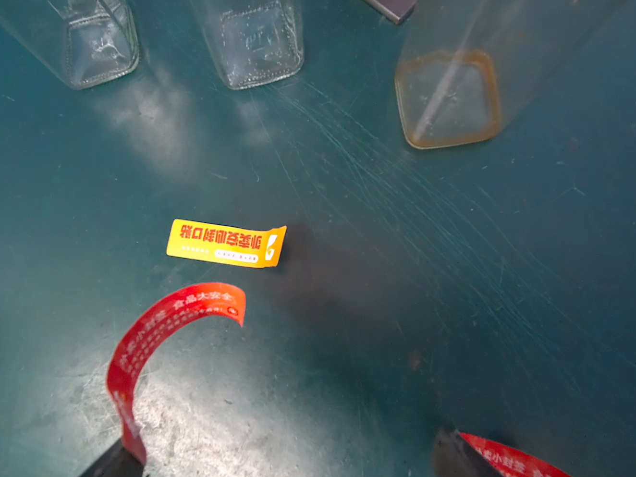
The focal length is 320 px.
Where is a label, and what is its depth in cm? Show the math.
Location: (214, 243)
Endpoints: (168, 240), (281, 247)
Apparent size = √((281 - 168)² + (247 - 240)²) = 113 px
Actual size ≈ 7.0 cm
Distance from the camera = focal length · actual size / apparent size = 320 · 7.0 / 113 = 19.8 cm
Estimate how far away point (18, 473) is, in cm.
18.5
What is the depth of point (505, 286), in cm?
17.3
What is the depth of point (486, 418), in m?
0.165
